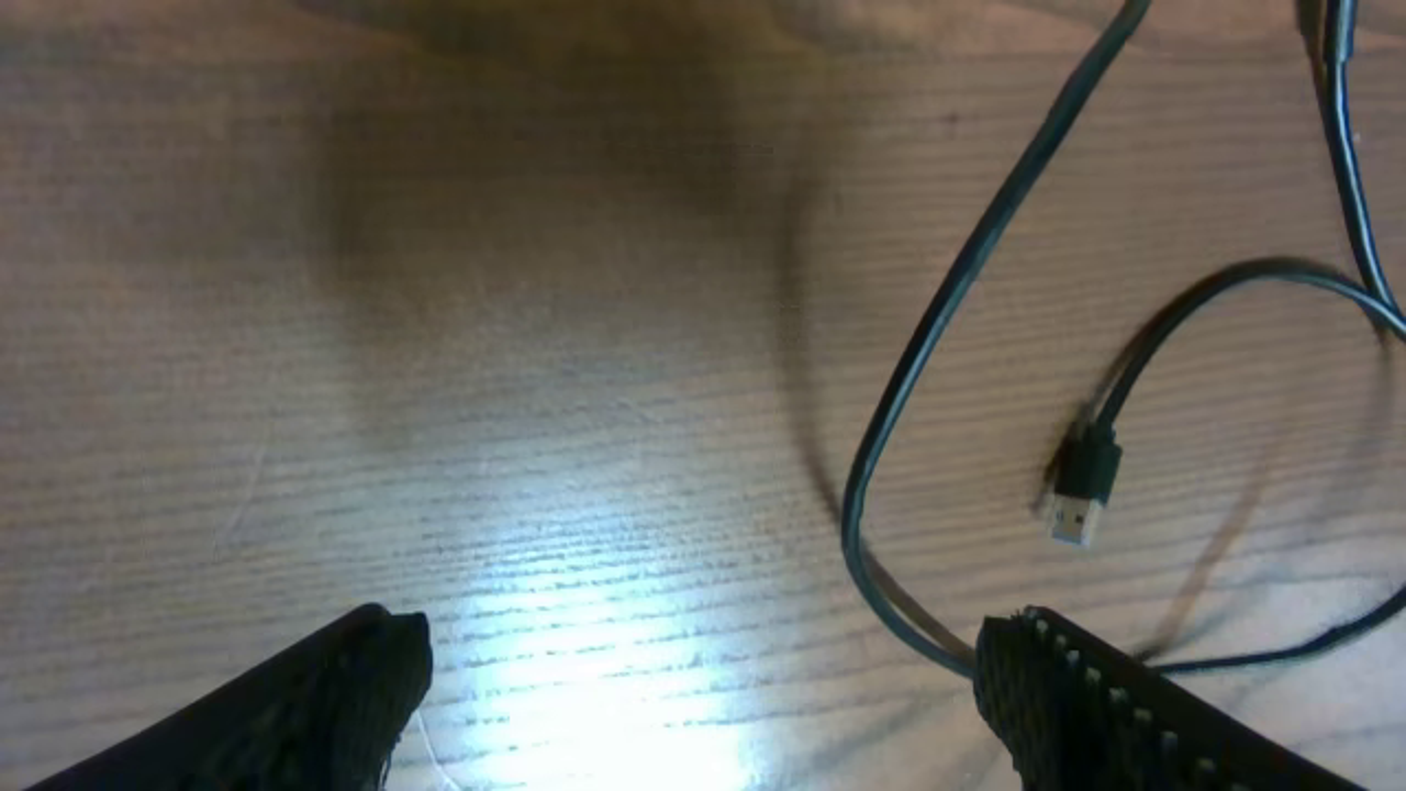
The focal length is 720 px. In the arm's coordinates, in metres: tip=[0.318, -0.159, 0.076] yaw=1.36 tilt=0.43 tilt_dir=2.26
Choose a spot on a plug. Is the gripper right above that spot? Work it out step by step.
Plug: pixel (1079, 482)
Spot straight below the gripper: (609, 492)
Gap right in the picture ≈ 0.138 m
Gap up in the picture ≈ -0.004 m
Picture right, in the arm's axes = (cos(yaw), sin(yaw)) = (cos(1.36), sin(1.36)) = (0.209, 0.978)
Picture up, in the arm's axes = (-sin(yaw), cos(yaw)) = (-0.978, 0.209)
Move = gap right × picture right + gap up × picture up = 0.138 × (0.209, 0.978) + (-0.004) × (-0.978, 0.209) = (0.033, 0.134) m
New position = tip + move = (0.318, -0.159) + (0.033, 0.134) = (0.351, -0.025) m
Distance to move = √(0.033² + 0.134²) = 0.138 m
Lined up (within 0.02 m)? 0.138 ≥ 0.02, so no
